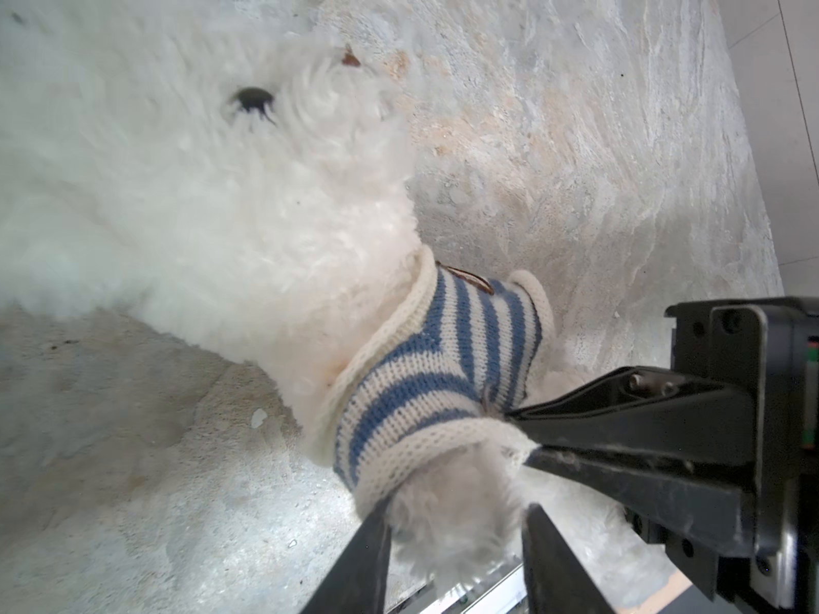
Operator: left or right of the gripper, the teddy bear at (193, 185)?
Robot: Confirmed: left.
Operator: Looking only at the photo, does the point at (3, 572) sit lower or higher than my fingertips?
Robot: In the photo, the point at (3, 572) appears lower than the fingertips.
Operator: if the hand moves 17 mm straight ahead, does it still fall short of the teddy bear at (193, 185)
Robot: yep
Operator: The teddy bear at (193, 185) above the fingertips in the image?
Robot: Yep.
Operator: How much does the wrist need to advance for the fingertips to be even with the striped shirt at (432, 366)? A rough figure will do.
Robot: Around 3 cm forward.
